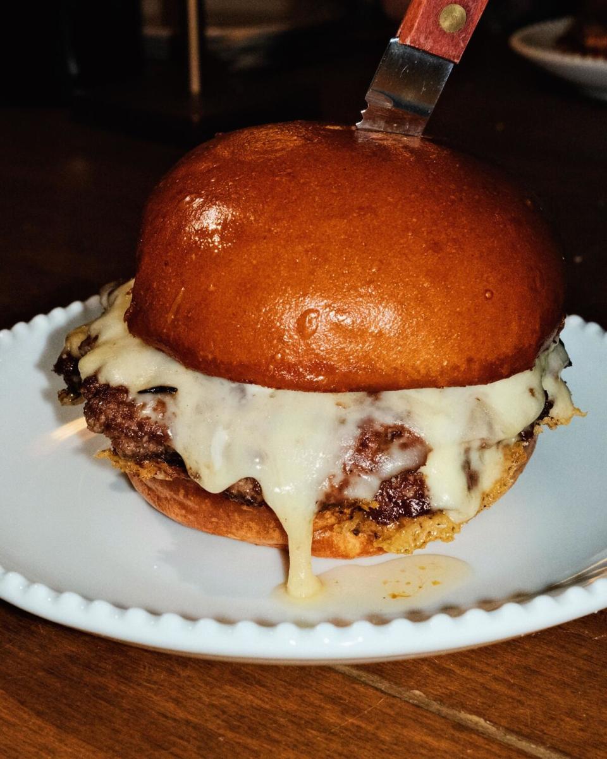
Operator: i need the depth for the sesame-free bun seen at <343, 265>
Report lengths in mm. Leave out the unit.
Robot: 335
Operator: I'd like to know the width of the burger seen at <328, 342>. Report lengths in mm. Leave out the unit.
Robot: 121
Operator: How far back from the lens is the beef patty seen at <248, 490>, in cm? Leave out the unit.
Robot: 34.7
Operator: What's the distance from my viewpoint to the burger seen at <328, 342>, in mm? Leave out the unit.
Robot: 335
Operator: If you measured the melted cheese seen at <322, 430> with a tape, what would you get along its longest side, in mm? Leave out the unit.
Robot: 115
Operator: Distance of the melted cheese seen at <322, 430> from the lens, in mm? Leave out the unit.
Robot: 341
